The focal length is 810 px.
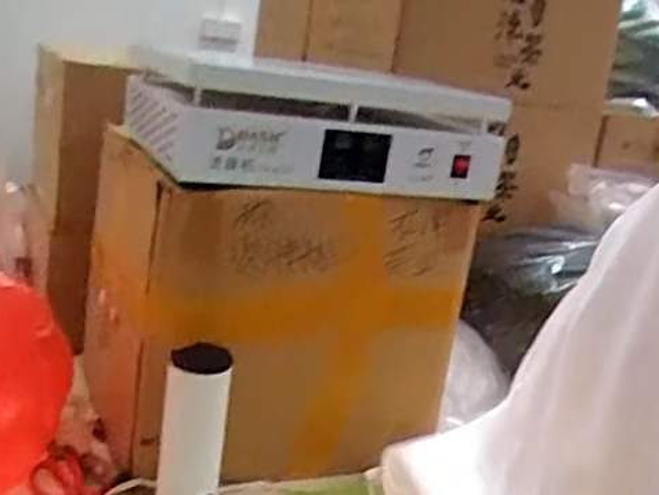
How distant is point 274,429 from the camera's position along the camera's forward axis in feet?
3.378

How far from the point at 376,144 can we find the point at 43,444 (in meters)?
0.554

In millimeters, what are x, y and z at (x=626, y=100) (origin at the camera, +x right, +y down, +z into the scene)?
(646, -320, 1785)

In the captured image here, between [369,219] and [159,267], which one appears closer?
[159,267]

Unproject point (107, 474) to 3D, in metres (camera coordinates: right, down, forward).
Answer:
(-0.272, 0.278, 0.992)

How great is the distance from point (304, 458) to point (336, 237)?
303mm

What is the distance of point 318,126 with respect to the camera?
929 millimetres

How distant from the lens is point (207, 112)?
2.830ft

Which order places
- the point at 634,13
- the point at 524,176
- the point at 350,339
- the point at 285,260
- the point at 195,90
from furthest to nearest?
the point at 634,13 > the point at 524,176 > the point at 350,339 > the point at 285,260 > the point at 195,90

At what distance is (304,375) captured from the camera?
40.47 inches

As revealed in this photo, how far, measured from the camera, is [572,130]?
1693 millimetres

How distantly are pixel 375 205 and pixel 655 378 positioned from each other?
0.766m

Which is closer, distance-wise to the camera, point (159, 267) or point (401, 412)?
point (159, 267)

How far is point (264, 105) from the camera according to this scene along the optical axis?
0.887 meters

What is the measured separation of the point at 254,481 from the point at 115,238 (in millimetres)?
357

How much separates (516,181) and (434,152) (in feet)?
2.304

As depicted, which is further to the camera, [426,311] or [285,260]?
[426,311]

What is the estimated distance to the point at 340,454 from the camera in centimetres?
108.4

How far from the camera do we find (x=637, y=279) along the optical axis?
24.6 centimetres

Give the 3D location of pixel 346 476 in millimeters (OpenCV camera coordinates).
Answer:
(22, 305, 1086)

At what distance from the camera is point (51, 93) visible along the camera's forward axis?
1331 mm

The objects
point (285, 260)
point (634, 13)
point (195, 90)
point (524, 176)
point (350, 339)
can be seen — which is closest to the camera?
point (195, 90)

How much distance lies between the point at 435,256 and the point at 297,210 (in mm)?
226
